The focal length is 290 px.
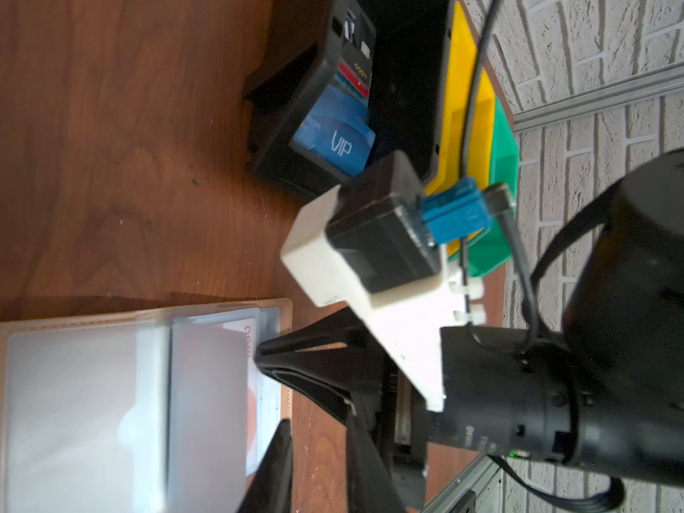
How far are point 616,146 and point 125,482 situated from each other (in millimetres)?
941

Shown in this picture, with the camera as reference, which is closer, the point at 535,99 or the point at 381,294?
the point at 381,294

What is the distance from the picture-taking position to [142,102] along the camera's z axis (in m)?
0.142

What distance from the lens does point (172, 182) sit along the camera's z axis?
0.152 metres

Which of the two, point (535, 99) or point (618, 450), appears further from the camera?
point (535, 99)

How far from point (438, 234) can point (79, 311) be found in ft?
0.505

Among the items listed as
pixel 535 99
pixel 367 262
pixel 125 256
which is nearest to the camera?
pixel 367 262

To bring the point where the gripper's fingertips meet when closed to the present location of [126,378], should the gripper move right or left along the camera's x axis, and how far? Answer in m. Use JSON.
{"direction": "left", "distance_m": 0.096}

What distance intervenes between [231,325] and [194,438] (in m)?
0.060

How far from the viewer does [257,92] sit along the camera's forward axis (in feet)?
0.575

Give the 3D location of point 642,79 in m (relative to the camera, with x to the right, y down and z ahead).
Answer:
(0.609, -0.336, 0.647)

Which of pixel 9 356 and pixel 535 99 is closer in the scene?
pixel 9 356

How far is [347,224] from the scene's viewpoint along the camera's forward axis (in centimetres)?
8.4

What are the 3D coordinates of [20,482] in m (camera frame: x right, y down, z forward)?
(-0.129, 0.084, 0.102)

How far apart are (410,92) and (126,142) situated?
0.662ft

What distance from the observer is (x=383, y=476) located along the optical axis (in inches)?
2.64

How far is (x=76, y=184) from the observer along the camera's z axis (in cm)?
12.2

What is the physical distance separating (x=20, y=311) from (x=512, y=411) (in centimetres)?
21.0

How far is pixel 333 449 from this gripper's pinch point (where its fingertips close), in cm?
18.6

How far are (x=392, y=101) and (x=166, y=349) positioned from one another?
238mm

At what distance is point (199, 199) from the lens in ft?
0.537

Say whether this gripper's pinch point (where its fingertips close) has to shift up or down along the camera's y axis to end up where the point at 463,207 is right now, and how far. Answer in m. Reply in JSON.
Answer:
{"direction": "up", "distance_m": 0.066}

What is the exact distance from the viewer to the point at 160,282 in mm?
147

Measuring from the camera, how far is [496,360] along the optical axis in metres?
0.136

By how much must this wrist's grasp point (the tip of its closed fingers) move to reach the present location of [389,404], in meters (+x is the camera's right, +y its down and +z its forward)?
(0.030, 0.011, 0.042)

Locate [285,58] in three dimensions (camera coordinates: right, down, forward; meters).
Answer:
(-0.030, -0.098, 0.153)

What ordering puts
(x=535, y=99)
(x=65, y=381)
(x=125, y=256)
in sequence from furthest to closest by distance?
(x=535, y=99)
(x=125, y=256)
(x=65, y=381)
